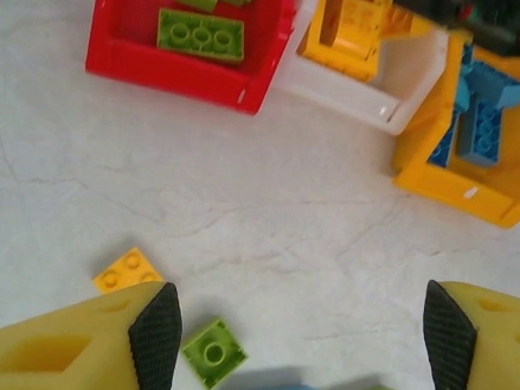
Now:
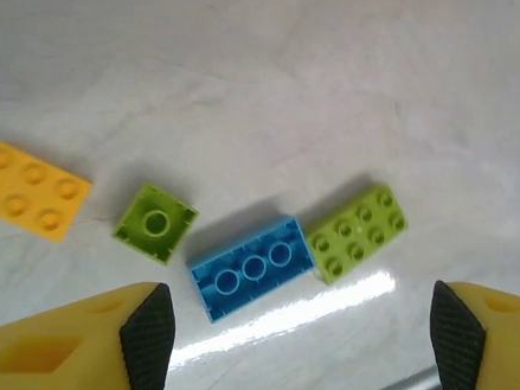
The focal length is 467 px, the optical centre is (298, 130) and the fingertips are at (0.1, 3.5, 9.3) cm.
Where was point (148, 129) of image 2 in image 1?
[230, 276]
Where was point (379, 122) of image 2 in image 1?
[400, 335]
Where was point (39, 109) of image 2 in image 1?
[166, 233]
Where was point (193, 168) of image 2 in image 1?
[251, 319]
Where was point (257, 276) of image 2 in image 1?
out of view
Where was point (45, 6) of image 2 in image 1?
[199, 164]
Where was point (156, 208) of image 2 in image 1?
[218, 341]
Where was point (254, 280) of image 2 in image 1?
out of view
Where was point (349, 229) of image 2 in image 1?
out of view
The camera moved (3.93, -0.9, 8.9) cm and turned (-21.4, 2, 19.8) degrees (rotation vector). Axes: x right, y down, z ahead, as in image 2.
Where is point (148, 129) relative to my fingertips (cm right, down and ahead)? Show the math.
Match in image 1: (230, 276)
Lens distortion: small
Without the rotation = (230, 276) rotated by (21.4, -2, -19.8) degrees = (239, 117)
Shift in x = 239 - 148 = 91 px
Pixels from centre = 239 - 298 = -59 px
Depth = (focal length × move right - pixels from centre × move ahead) / shift = (467 × 3.93 - (-59) × 8.9) / 91 = (1835.31 - (-525.1)) / 91 = 2360.41 / 91 = 25.9 cm
Right of the camera = (x - centre x) × depth / focal length = (148 - 298) × 25.9 / 467 = -8.3 cm
Down from the camera = (y - centre y) × depth / focal length = (129 - 130) × 25.9 / 467 = -0.1 cm
Offset = (right, down, depth) - fingertips = (-8.3, -0.1, 25.9) - (0.1, 3.5, 9.3) = (-8.4, -3.6, 16.6) cm
Between the fingers? no
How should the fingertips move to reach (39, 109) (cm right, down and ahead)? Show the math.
Match in image 1: (166, 233)
Lens distortion: small
Without the rotation = (166, 233) rotated by (21.4, -2, -19.8) degrees = (165, 101)
Shift in x = 165 - 39 = 126 px
Pixels from centre = 165 - 298 = -133 px
Depth = (focal length × move right - pixels from centre × move ahead) / shift = (467 × 3.93 - (-133) × 8.9) / 126 = (1835.31 - (-1183.7)) / 126 = 3019.01 / 126 = 24.0 cm
Right of the camera ≈ -13.5 cm
Down from the camera ≈ -1.1 cm
Offset = (right, down, depth) - fingertips = (-13.5, -1.1, 24.0) - (0.1, 3.5, 9.3) = (-13.6, -4.6, 14.7) cm
Between the fingers? no
